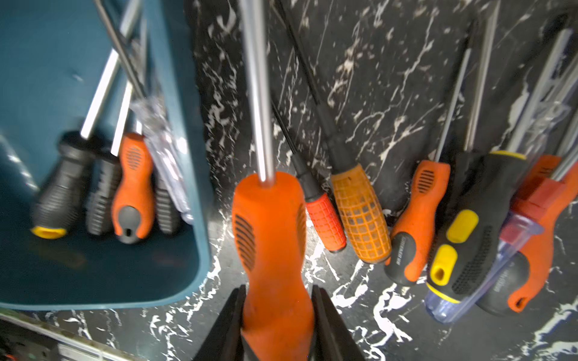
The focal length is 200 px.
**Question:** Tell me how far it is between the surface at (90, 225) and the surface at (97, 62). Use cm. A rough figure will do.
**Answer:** 11

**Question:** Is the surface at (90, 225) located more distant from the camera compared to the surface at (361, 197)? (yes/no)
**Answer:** yes

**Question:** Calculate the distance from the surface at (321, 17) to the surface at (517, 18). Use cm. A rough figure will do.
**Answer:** 10

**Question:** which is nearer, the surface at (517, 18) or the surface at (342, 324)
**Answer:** surface at (342, 324)

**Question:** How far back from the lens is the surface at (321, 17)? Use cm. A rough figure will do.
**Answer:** 12

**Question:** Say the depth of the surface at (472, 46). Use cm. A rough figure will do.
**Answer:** 11

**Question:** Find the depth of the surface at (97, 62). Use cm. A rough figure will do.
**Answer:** 14

